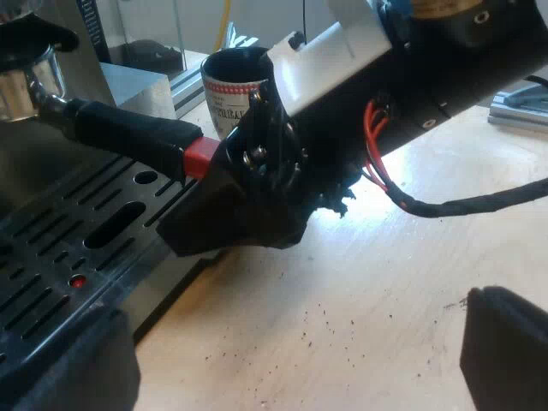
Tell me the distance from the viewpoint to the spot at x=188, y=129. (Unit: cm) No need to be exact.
About 28 centimetres.
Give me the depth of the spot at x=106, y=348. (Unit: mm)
Maybe 104 millimetres.
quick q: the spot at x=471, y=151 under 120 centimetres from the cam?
Yes.
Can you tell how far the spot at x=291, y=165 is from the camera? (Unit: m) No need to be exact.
0.25 metres or so.
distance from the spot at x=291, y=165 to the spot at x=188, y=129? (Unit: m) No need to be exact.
~0.07 metres
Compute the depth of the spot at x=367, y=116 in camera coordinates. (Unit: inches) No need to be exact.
9 inches from the camera.
